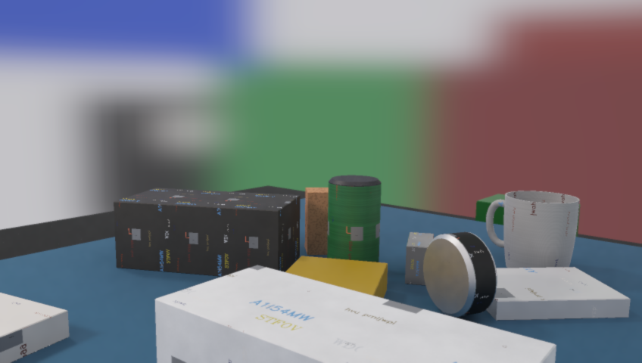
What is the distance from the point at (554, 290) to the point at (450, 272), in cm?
12.5 centimeters
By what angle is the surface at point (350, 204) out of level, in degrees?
90°
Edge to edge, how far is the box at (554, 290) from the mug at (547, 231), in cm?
2.0 centimeters
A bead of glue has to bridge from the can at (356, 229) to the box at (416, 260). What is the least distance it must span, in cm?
3.5 centimeters
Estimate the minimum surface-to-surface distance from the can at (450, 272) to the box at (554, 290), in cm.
0.7 centimeters
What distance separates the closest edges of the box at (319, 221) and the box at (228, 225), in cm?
1.2 centimeters
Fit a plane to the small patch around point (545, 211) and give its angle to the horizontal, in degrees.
90°
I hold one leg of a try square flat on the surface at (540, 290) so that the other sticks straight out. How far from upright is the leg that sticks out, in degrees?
0°
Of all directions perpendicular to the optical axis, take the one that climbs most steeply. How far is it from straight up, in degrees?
9°
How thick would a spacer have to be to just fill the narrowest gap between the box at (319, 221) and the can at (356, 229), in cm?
4.9 centimeters
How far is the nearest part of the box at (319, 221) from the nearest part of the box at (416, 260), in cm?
11.1 centimeters
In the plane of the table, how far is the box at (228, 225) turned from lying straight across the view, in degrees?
12°
